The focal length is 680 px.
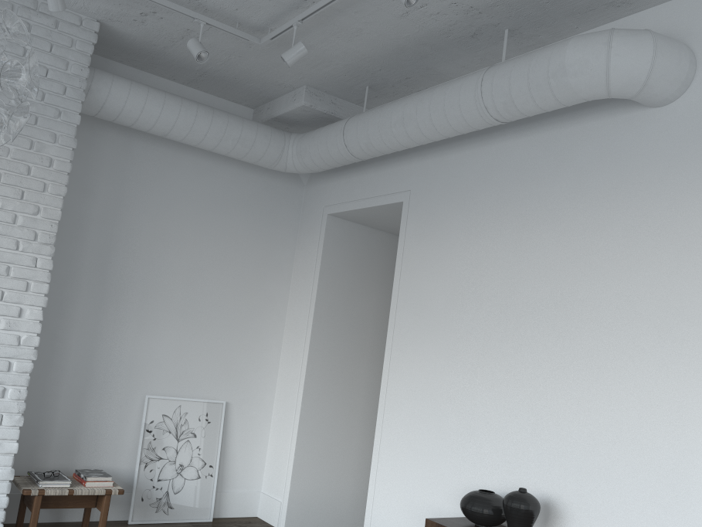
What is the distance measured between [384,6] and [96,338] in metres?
2.95

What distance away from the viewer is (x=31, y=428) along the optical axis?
452 centimetres

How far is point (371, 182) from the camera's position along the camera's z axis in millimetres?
5037

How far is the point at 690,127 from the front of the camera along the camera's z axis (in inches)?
122

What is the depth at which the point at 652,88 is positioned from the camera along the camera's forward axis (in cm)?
310

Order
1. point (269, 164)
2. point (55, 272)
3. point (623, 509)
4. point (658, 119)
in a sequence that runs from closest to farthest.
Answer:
point (623, 509)
point (658, 119)
point (55, 272)
point (269, 164)

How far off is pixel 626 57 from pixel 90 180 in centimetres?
353

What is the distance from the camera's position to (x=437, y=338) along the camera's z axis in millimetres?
4170

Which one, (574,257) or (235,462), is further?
(235,462)

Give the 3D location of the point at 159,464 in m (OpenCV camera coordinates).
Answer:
(-1.39, 1.45, 4.94)

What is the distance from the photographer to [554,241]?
3.59 metres

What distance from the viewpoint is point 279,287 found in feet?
18.5

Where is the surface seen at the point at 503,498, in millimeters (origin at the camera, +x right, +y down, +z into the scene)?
(717, 1100, 3227)

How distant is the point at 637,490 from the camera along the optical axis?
2986 millimetres

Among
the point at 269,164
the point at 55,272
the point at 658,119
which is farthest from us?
the point at 269,164

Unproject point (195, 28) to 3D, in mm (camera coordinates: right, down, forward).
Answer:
(-966, -1456, 4223)

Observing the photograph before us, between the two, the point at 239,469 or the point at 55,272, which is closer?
the point at 55,272

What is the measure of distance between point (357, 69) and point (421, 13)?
888 millimetres

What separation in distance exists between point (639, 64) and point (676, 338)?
1.21 meters

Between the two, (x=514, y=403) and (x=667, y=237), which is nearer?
(x=667, y=237)

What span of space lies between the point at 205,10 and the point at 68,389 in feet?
8.75

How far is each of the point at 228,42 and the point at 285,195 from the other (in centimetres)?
161

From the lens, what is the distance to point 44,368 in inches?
180
